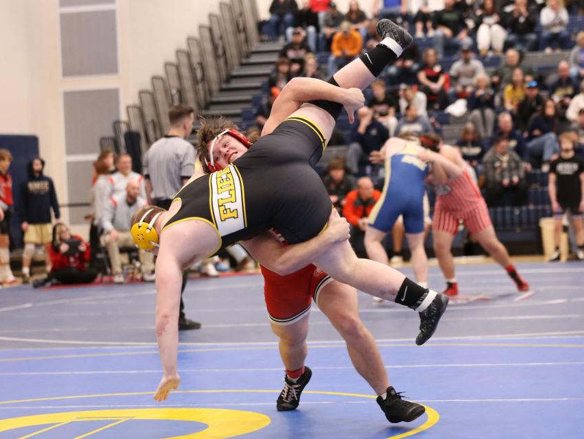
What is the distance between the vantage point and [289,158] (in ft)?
13.8

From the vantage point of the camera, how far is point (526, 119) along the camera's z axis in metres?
16.3

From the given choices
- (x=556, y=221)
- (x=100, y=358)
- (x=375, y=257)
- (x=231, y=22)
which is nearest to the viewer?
(x=100, y=358)

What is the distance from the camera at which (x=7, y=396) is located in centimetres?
561

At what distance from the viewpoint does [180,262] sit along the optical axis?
409cm

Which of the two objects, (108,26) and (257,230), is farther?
(108,26)

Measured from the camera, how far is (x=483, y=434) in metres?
4.13

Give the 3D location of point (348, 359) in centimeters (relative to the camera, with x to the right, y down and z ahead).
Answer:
(36, 90, 644)

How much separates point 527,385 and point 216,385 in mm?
1740

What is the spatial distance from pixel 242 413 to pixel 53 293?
8224 mm

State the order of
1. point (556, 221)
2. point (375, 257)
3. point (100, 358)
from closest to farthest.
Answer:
1. point (100, 358)
2. point (375, 257)
3. point (556, 221)

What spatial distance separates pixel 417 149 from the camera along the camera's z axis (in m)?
9.21

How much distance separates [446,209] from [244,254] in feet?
18.2

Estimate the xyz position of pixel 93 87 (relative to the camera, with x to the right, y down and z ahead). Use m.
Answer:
(-3.82, -2.53, 19.28)

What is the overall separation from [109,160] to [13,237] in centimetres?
406

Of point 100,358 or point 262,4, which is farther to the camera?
point 262,4

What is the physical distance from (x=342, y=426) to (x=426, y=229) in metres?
10.1

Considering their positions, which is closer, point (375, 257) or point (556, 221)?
point (375, 257)

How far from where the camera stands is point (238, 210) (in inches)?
161

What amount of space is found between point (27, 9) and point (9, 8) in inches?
23.0

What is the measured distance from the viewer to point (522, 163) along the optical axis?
14.9 m

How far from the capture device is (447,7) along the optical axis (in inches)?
789

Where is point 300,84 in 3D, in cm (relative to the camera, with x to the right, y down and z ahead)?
(4, -60, 450)
